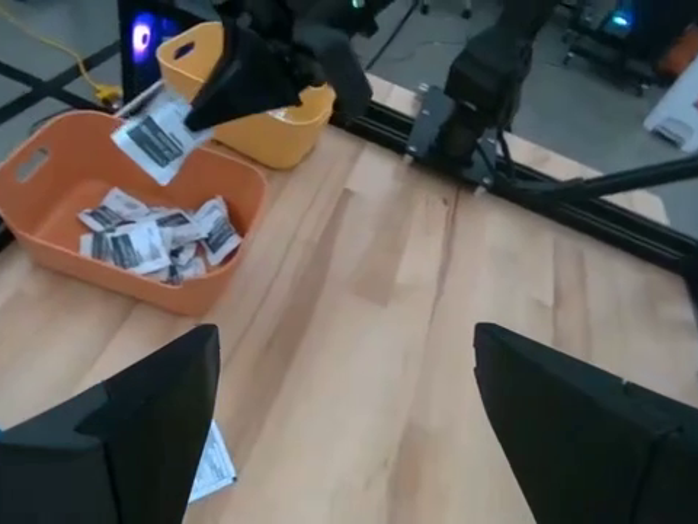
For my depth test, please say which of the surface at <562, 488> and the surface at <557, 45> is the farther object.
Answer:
The surface at <557, 45> lies farther out.
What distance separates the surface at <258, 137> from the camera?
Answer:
Depth: 54.1 centimetres.
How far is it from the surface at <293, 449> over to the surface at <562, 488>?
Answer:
The distance is about 31.4 centimetres.
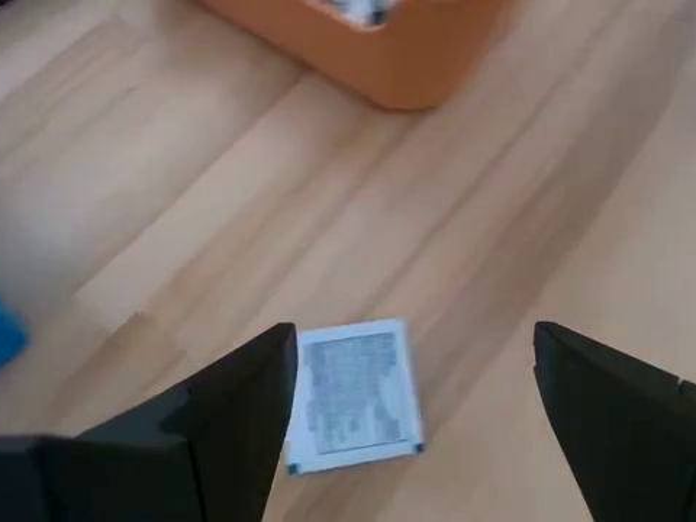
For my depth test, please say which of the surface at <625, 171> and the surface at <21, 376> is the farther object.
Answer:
The surface at <625, 171> lies farther out.
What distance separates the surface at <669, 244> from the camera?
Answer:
Depth: 19.9 centimetres.
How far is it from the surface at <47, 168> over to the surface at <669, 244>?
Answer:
The distance is about 27.0 centimetres.
